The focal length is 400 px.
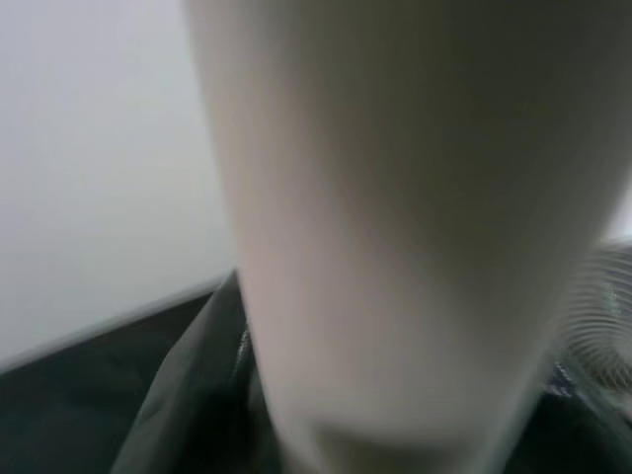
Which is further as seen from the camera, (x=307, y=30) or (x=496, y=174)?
(x=307, y=30)

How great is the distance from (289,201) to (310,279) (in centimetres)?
1.5

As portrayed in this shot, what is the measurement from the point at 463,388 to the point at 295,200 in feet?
0.129

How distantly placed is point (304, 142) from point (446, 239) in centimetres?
3.3

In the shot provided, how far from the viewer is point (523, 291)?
0.076m

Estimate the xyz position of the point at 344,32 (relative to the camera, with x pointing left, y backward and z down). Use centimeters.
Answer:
(-0.4, -6.5, -3.3)

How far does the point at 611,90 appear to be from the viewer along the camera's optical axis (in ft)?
0.233

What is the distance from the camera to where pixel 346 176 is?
64mm

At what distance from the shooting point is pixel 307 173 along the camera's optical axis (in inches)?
2.79

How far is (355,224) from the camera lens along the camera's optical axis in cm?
6.1

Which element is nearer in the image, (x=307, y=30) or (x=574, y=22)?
(x=574, y=22)

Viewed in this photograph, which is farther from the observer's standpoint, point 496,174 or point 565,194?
point 565,194

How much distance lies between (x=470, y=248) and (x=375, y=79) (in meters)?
0.030

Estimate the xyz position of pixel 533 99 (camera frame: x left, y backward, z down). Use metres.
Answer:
(-0.033, -0.061, -0.021)

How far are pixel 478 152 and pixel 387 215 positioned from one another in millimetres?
17

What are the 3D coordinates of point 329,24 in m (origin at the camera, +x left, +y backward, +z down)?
(-0.002, -0.067, -0.035)

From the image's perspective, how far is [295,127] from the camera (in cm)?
8.2

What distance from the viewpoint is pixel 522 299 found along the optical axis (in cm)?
7.2

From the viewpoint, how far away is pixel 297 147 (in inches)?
3.15

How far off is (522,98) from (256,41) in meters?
0.070

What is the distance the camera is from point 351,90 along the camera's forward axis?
0.065 m
